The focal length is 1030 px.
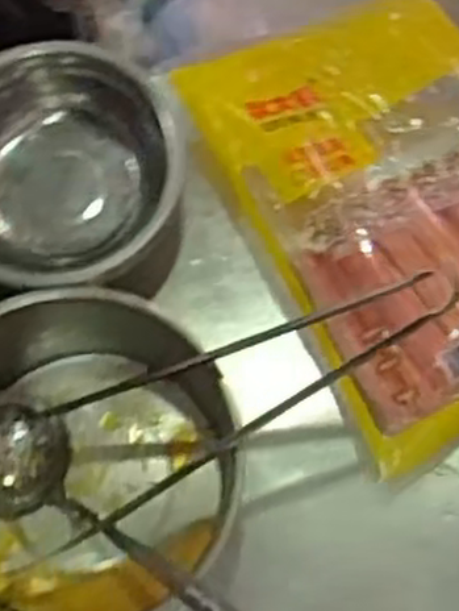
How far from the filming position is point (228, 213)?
0.703 meters

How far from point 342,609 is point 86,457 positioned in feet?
0.609

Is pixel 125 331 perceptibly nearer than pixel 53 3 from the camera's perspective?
Yes

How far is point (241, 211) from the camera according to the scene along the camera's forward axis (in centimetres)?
67.8

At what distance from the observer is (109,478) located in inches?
26.09

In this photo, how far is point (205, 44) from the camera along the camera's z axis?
156.4 cm

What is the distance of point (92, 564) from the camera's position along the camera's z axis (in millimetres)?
651

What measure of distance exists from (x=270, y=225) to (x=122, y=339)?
0.122 metres

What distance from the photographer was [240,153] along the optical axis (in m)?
0.665

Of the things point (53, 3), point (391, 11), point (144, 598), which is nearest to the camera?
point (144, 598)

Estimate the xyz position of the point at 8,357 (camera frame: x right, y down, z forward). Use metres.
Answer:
(-0.141, 0.033, 0.673)

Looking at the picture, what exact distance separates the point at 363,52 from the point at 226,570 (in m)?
0.356

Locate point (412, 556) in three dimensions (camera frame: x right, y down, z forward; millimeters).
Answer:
(116, 158, 655)

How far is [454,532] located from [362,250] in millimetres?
189

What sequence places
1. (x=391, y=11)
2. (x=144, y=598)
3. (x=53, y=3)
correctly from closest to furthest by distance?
(x=144, y=598) < (x=391, y=11) < (x=53, y=3)

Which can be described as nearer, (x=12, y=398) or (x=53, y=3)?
(x=12, y=398)

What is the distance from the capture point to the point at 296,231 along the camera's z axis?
26.44 inches

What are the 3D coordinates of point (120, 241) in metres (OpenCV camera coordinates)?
(-0.069, -0.040, 0.650)

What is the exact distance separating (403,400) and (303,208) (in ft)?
0.458

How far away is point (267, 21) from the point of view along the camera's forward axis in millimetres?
1595

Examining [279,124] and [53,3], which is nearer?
[279,124]

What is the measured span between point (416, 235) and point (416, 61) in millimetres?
131

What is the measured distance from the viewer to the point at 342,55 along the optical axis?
70.2 centimetres
